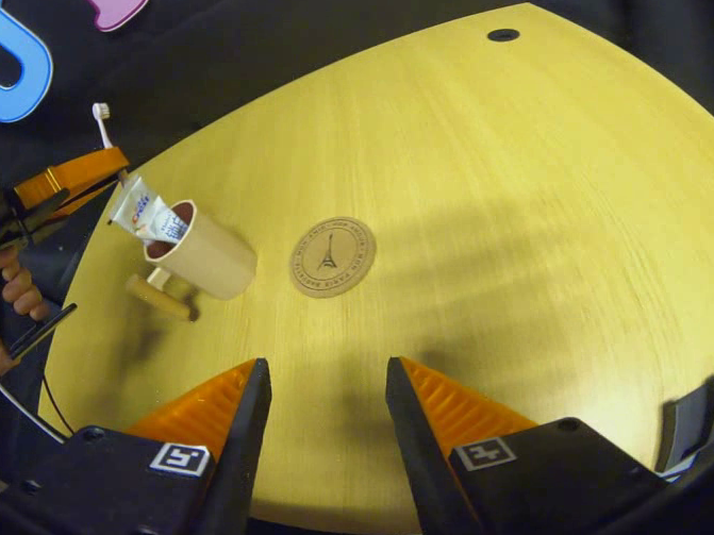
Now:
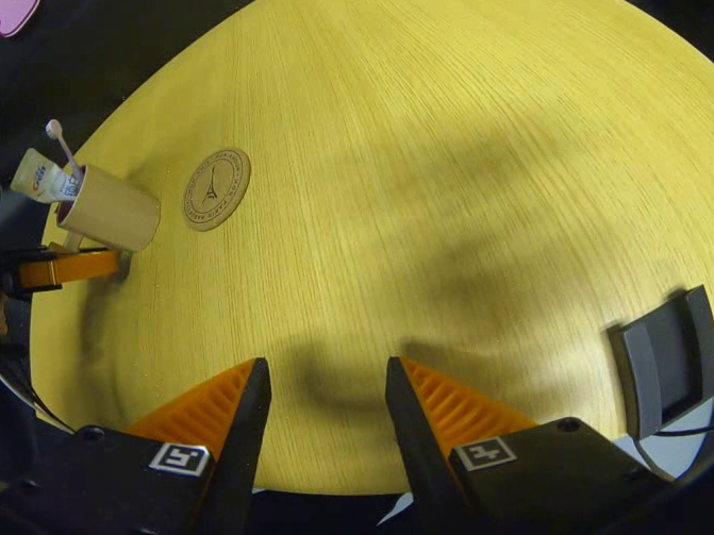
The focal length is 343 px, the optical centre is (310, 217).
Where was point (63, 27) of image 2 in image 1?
[165, 35]
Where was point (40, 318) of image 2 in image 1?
[76, 331]
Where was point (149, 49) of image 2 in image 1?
[244, 80]
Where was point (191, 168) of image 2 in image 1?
[300, 228]
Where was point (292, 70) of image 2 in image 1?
[417, 142]
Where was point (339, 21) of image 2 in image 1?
[465, 98]
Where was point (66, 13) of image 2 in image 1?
[172, 21]
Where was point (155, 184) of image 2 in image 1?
[250, 232]
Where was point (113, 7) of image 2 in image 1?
[218, 29]
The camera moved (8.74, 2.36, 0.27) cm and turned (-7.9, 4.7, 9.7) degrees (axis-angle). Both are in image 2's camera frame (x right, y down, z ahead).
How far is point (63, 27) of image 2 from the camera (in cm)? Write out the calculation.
In image 1: (165, 35)
Lens distortion: too large to triangulate
Depth by eye: about 40.4 cm
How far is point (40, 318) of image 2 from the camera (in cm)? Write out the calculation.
In image 1: (76, 331)
Lens distortion: too large to triangulate
Depth by eye: about 53.1 cm
